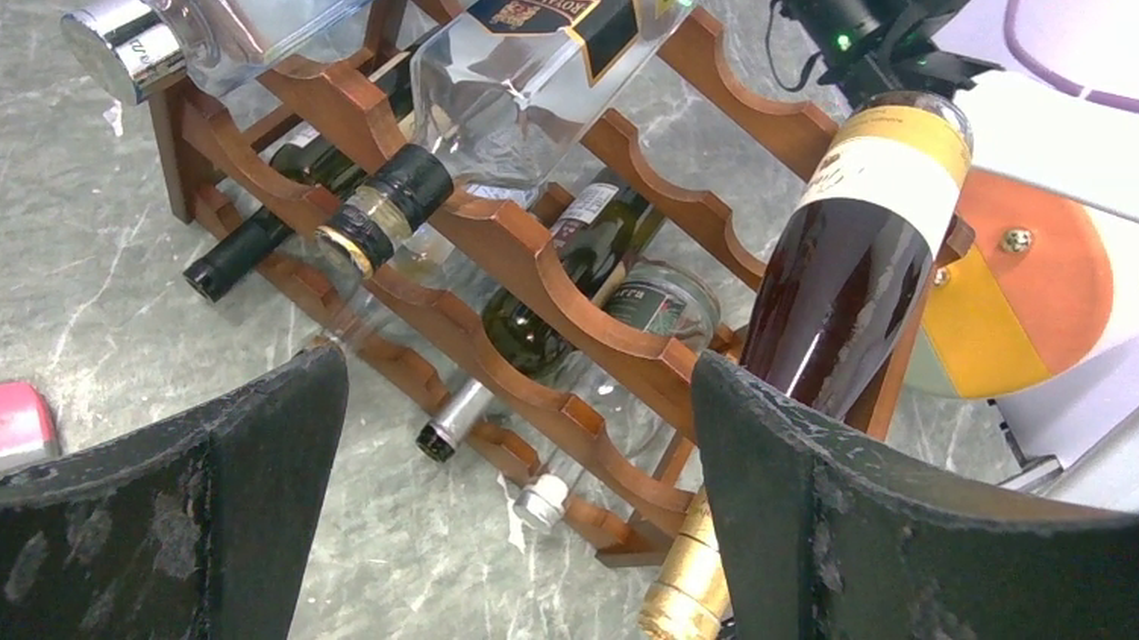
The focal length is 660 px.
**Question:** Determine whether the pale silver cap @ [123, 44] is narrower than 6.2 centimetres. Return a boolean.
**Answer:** True

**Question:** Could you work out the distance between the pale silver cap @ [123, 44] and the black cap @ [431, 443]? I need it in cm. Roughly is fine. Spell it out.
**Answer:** Thirty-one centimetres.

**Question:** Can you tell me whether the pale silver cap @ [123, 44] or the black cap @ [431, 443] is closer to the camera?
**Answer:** The pale silver cap.

